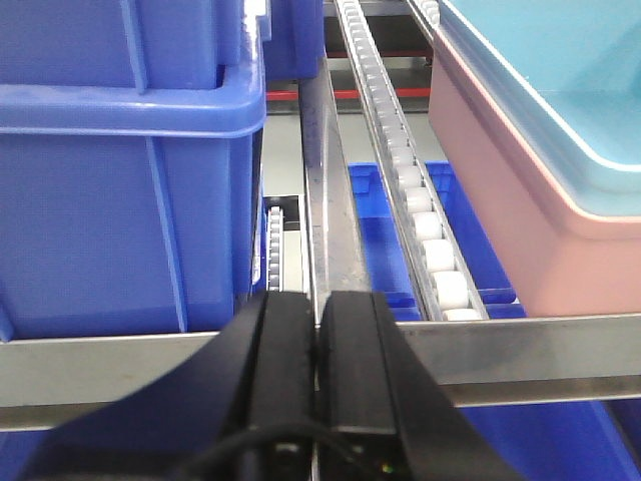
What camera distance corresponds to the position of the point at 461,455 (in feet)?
0.211

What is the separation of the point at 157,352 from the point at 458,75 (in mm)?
322

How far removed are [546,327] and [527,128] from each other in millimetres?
124

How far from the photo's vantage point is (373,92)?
60.5cm

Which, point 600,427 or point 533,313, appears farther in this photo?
point 600,427

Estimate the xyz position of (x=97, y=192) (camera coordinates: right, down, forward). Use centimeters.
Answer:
(-10.4, -1.3, 24.5)

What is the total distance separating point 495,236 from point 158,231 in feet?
0.823

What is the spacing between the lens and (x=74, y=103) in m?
0.207

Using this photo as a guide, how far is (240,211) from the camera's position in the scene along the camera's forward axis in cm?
28.4

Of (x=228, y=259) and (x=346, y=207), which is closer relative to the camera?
(x=228, y=259)

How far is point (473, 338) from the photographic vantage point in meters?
0.320

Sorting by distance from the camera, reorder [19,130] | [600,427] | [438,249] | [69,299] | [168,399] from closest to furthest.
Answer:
[168,399] < [19,130] < [69,299] < [438,249] < [600,427]

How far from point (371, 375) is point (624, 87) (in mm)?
582

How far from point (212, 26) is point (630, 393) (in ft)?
1.231

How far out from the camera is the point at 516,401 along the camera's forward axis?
359mm

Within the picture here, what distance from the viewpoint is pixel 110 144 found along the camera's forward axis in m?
0.229

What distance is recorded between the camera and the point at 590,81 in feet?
1.757

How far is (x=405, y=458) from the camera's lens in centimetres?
6.5

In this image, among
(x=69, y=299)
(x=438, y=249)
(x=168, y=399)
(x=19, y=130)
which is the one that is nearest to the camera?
(x=168, y=399)

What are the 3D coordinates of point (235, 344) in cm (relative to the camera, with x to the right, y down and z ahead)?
(-1.4, 2.3, 9.2)

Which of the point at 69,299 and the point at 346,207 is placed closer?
the point at 69,299

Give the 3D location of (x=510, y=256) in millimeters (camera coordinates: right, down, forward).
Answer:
(142, 27, 352)

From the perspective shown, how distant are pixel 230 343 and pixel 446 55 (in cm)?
41.2
